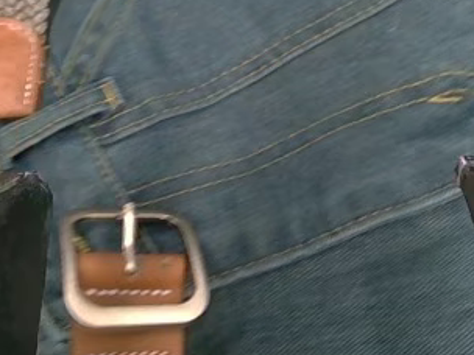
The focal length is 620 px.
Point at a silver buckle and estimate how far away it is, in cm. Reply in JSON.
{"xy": [88, 315], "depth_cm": 16.8}
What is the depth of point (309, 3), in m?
0.25
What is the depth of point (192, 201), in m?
0.22
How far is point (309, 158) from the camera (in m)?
0.22
